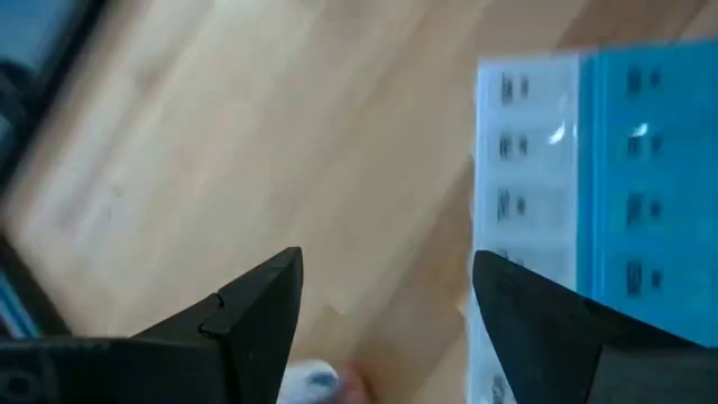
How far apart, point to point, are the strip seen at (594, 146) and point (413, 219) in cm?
Somewhere around 9.7cm.

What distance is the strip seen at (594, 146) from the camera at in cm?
Its depth is about 15.2cm.

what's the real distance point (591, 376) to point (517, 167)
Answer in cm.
11.6cm or so.

